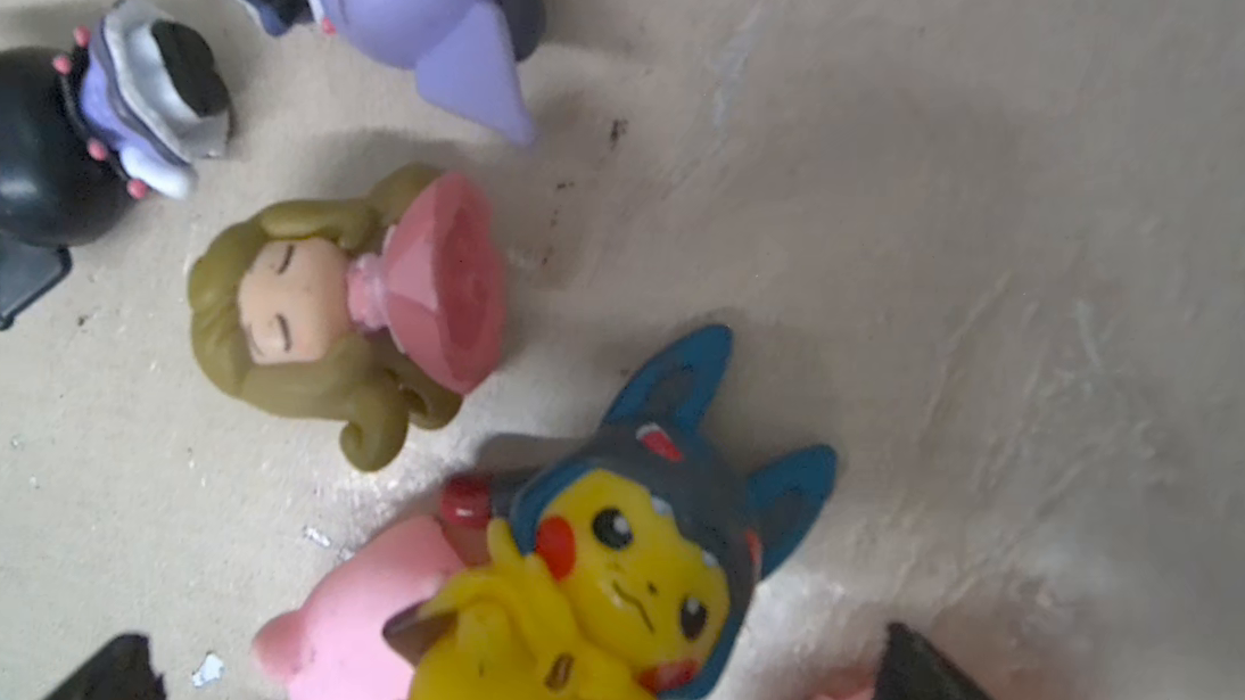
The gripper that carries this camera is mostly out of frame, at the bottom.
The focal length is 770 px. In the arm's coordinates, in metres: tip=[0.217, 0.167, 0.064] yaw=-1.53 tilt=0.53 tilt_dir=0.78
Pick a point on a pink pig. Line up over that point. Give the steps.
Pink pig: pixel (337, 666)
Spot straight below the gripper: (538, 639)
Error right in the image ≈ -0.047 m
Error up in the image ≈ -0.027 m
Image right, in the arm's axes = (cos(yaw), sin(yaw)) = (cos(-1.53), sin(-1.53)) = (0.041, -0.999)
Image up, in the arm's axes = (-sin(yaw), cos(yaw)) = (0.999, 0.041)
Move = error right × image right + error up × image up = -0.047 × (0.041, -0.999) + (-0.027) × (0.999, 0.041) = (-0.029, 0.046) m
Target = tip + move = (0.217, 0.167) + (-0.029, 0.046) = (0.188, 0.213) m
Distance to move = √((-0.029)² + 0.046²) = 0.054 m
Lined up already (within 0.02 m)? 0.054 ≥ 0.02, so no
